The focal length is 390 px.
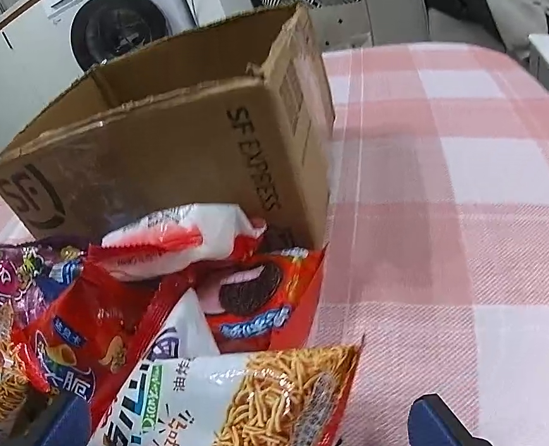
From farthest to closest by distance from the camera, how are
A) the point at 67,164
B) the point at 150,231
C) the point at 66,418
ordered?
1. the point at 67,164
2. the point at 150,231
3. the point at 66,418

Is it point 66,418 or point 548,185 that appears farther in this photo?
point 548,185

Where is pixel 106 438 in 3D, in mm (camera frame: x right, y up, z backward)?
(-60, -75, -114)

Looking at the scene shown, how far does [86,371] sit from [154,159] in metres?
0.105

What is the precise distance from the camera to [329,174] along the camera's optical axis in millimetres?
299

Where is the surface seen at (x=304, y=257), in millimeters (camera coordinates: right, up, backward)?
(15, -17, -193)

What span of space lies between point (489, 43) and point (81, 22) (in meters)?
1.758

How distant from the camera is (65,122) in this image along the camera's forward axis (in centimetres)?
31.0

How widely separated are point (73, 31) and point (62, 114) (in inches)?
69.26

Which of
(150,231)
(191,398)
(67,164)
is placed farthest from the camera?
(67,164)

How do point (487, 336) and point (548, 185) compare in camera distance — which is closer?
point (487, 336)

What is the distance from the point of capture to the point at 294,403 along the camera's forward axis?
108 mm

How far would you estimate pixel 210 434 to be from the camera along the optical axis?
10.4 cm

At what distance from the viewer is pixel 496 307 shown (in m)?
0.181

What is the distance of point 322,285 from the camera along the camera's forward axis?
0.726ft

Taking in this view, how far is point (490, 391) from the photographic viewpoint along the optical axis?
14.9 centimetres

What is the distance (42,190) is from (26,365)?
140 millimetres

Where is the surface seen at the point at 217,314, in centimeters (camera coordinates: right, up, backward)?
(-2.5, -4.0, -16.9)

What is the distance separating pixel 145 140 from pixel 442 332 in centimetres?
17.4

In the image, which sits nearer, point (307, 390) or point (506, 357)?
point (307, 390)

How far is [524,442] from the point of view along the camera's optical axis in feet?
0.412

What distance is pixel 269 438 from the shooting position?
10.1 cm

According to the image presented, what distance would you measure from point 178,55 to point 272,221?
8.40 inches
